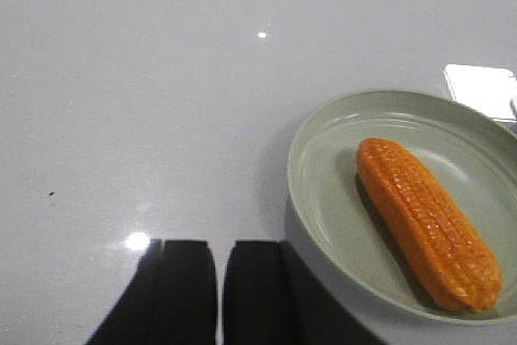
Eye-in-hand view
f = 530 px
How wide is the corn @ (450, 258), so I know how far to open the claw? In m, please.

0.044 m.

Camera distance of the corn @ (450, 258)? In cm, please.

31.8 cm.

